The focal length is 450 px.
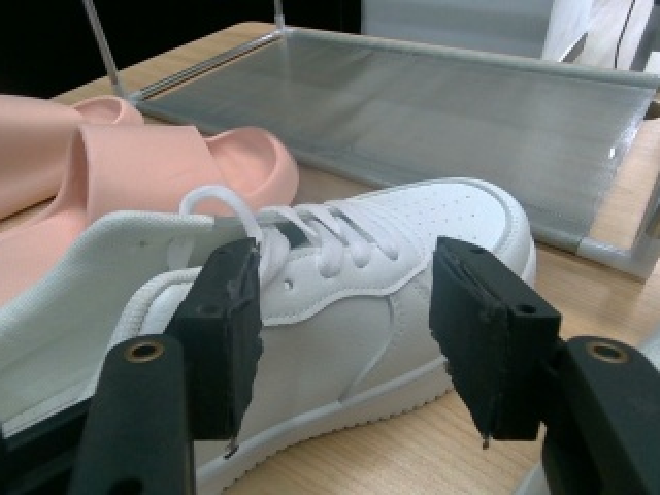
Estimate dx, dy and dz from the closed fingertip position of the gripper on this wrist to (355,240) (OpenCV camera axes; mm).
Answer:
(6, -9, 53)

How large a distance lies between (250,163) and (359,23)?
1792 millimetres

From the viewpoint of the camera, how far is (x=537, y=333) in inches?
2.81

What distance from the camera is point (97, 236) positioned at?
143 mm

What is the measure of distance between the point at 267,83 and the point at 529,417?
1.514ft

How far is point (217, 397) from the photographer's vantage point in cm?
7.3

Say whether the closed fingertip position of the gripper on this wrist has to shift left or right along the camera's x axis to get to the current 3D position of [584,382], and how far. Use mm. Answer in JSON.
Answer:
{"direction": "right", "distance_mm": 31}

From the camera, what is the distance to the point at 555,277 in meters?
0.250

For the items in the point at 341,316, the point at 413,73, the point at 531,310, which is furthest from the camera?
the point at 413,73

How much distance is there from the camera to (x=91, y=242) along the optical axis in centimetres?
14.4

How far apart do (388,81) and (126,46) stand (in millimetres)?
886

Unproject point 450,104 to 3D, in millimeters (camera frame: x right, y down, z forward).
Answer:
(108, -129, 409)

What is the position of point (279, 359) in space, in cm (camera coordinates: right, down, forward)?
(-1.6, 3.6, 14.2)

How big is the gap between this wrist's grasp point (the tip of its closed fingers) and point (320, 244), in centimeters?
4.6

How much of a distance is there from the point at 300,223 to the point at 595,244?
0.177 m

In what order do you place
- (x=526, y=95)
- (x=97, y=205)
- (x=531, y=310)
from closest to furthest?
1. (x=531, y=310)
2. (x=97, y=205)
3. (x=526, y=95)

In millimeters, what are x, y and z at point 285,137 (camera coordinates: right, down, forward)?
(-39, -95, 386)

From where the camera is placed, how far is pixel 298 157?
1.163 ft

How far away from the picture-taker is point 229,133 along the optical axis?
32.4 centimetres

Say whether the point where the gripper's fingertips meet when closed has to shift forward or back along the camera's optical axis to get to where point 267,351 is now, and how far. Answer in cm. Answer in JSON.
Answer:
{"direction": "forward", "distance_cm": 2.4}

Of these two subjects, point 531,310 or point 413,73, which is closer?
point 531,310

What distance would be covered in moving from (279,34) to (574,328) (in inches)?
20.97

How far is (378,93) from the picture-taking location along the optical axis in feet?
1.438

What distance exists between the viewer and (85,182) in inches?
10.92

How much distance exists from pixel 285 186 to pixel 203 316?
21.9cm

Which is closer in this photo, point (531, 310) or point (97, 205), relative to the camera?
point (531, 310)

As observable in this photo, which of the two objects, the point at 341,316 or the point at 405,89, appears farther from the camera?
the point at 405,89
